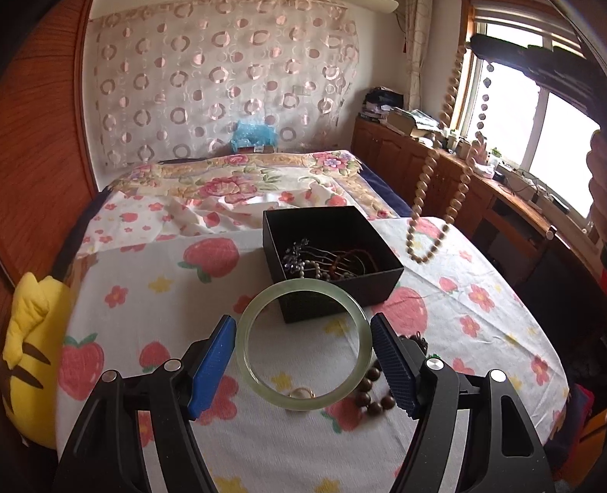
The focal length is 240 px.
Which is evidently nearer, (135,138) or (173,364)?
(173,364)

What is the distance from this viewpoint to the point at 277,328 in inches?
8.89

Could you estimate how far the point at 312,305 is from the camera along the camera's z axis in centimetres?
22.2

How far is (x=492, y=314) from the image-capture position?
26.1 cm

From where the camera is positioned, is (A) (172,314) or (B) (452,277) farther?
(B) (452,277)

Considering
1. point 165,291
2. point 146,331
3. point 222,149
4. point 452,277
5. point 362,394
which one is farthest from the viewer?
point 222,149

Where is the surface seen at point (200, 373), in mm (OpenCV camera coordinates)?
(-37, 44, 69)

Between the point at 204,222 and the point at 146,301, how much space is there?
1.976 feet

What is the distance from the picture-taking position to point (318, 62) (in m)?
1.562

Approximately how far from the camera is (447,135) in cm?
148.3

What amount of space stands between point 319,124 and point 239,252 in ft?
6.580

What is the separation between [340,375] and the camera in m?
0.193

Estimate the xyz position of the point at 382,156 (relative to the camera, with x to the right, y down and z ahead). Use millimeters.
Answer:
(667, -774, 1839)

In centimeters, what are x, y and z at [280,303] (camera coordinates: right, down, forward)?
(-2.4, 5.9, 23.9)

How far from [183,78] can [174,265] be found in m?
1.862

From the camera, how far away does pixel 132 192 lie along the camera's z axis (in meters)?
0.855

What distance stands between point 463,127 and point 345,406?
2213 mm

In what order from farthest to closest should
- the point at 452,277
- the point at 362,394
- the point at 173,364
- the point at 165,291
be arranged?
the point at 452,277
the point at 165,291
the point at 362,394
the point at 173,364

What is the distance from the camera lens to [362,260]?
11.89 inches

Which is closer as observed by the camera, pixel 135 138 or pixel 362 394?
pixel 362 394

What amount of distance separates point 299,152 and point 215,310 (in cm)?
205.0

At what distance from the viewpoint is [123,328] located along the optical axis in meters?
0.191

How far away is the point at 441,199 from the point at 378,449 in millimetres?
1561
